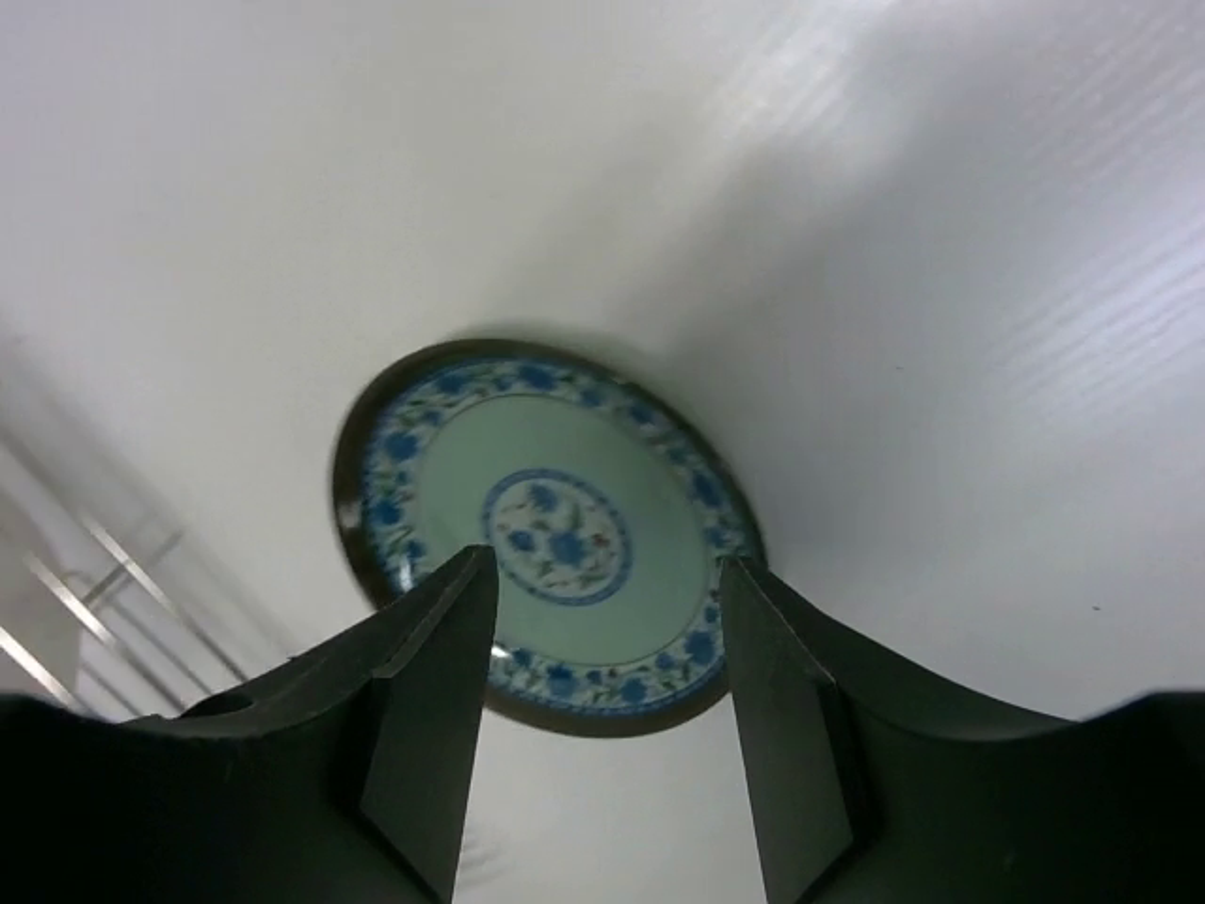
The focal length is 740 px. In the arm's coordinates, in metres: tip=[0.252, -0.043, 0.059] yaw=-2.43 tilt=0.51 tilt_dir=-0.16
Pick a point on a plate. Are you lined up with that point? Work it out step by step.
Plate: pixel (516, 447)
Where the gripper would land: (685, 438)
Offset right in the image ~ -0.056 m
Offset up in the image ~ -0.015 m
Image right, in the arm's axes = (cos(yaw), sin(yaw)) = (cos(-2.43), sin(-2.43)) = (-0.757, -0.653)
Image up, in the arm's axes = (-sin(yaw), cos(yaw)) = (0.653, -0.757)
Move = offset right * image right + offset up * image up = -0.056 * (-0.757, -0.653) + (-0.015) * (0.653, -0.757) = (0.033, 0.048) m
Goal = tip + move = (0.252, -0.043) + (0.033, 0.048) = (0.285, 0.005) m
Length of the move = sqrt(0.033**2 + 0.048**2) = 0.058 m
Lined up (within 0.02 m)? 0.058 >= 0.02, so no
